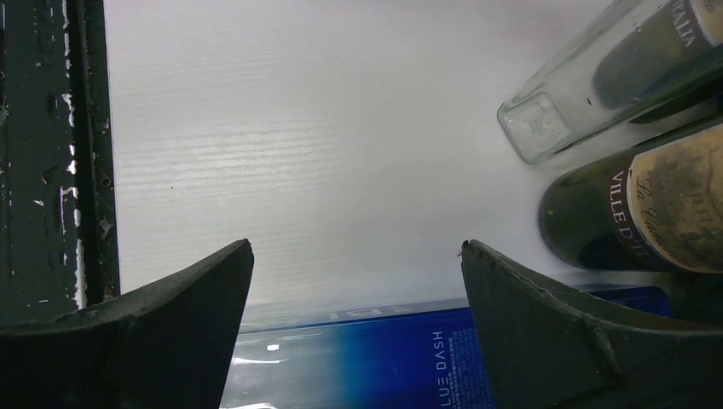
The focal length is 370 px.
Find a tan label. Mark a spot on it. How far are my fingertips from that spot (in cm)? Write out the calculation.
Where the fingertips would meet: pixel (355, 247), depth ~ 15.0 cm
Tan label: pixel (676, 172), depth ~ 16.0 cm
Ahead = object depth - fingertip depth = 16.0 - 15.0 = 1.0 cm
Right of the fingertips ~ 14.1 cm
Down from the fingertips ~ -3.1 cm
Distance = sqrt(ahead**2 + right**2 + down**2) = sqrt(1.0**2 + 14.1**2 + (-3.1)**2) = 14.5 cm
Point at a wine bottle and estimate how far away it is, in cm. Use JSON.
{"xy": [631, 210], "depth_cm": 18.4}
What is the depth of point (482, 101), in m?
0.28
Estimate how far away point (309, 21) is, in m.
0.28
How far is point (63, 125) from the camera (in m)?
0.24
